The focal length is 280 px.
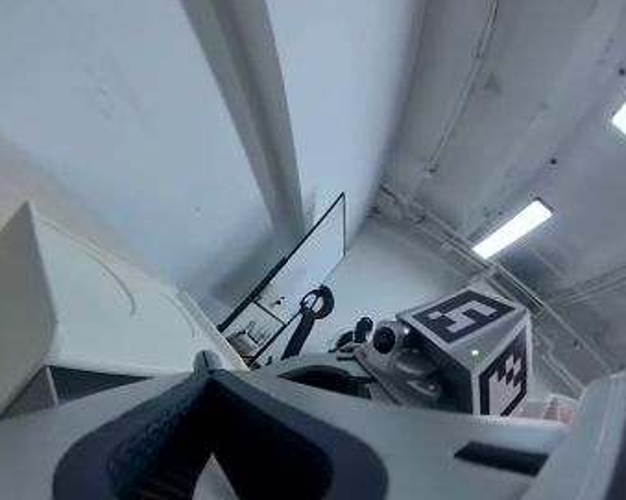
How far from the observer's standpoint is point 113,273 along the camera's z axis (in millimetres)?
210

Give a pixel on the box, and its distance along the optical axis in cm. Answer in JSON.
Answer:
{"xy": [54, 309], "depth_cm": 8.7}

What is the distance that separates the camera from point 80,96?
0.45m

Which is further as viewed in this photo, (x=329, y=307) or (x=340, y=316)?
(x=340, y=316)

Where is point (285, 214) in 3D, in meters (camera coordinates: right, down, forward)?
(-0.199, -0.262, 2.081)

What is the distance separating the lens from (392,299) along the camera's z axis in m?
4.25

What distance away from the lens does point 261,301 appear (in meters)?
1.66

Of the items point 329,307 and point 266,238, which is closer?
point 329,307

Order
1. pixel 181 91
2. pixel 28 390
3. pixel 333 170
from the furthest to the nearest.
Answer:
1. pixel 333 170
2. pixel 181 91
3. pixel 28 390

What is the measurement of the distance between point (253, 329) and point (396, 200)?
8.631ft

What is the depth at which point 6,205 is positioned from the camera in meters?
0.22

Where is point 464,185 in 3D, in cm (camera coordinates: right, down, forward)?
(177.9, -70.2, 322.7)

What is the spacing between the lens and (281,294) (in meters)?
1.91

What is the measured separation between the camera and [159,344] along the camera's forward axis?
19.0cm

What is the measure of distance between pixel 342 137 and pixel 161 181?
3.748ft

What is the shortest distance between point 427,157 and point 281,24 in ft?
9.02

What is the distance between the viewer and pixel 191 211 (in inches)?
44.89

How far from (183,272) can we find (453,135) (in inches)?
112.21
